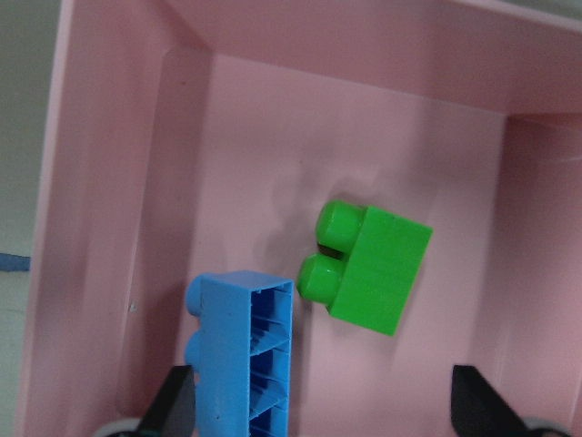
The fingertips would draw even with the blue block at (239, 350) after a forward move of 38 mm.
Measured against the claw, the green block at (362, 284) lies right.
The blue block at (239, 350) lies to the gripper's left.
